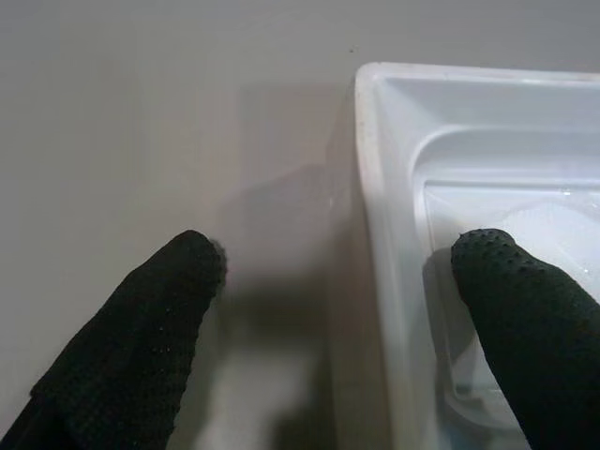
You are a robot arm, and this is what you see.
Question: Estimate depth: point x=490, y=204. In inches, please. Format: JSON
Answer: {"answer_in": 4.7}

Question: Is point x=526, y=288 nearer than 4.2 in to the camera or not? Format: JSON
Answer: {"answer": true}

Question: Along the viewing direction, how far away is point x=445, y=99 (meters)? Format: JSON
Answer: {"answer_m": 0.097}

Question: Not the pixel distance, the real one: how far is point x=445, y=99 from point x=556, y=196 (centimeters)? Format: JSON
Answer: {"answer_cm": 5.7}

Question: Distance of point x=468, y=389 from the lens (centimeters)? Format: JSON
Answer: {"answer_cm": 9.8}

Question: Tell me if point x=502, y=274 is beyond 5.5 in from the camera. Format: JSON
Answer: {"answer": false}

